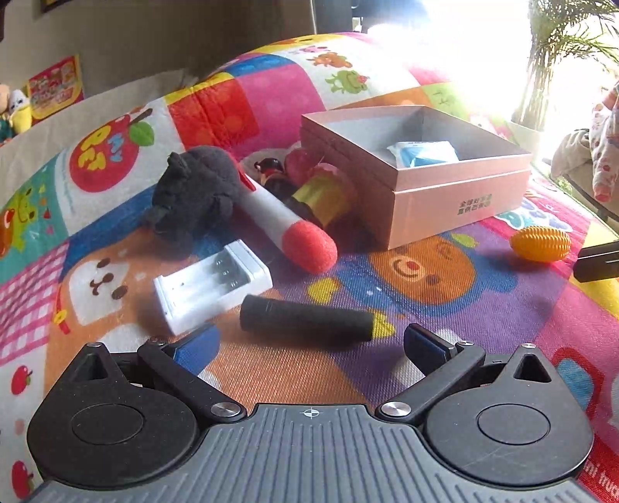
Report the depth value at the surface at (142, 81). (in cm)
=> 69.9
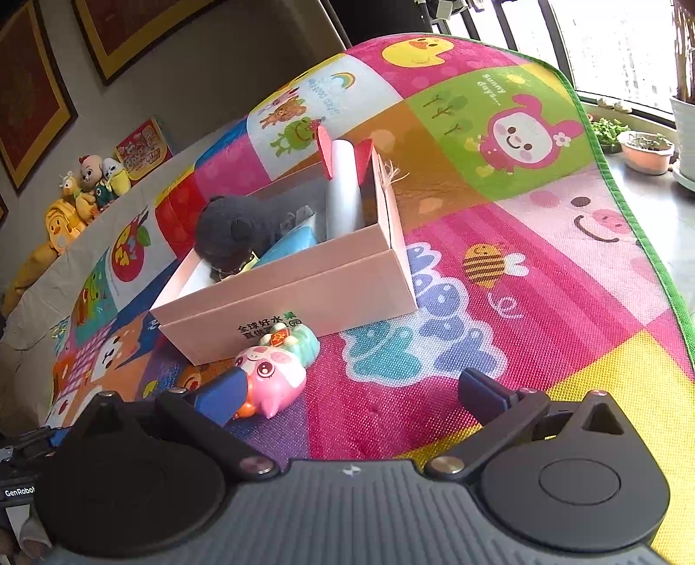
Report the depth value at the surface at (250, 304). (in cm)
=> 21.0
